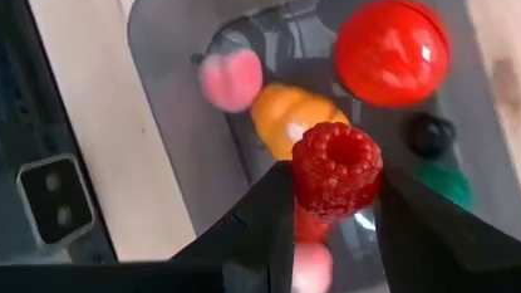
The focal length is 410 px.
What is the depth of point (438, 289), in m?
0.064
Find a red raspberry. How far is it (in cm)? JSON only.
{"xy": [335, 152], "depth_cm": 10.1}
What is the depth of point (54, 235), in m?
0.198
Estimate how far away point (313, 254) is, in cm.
21.5
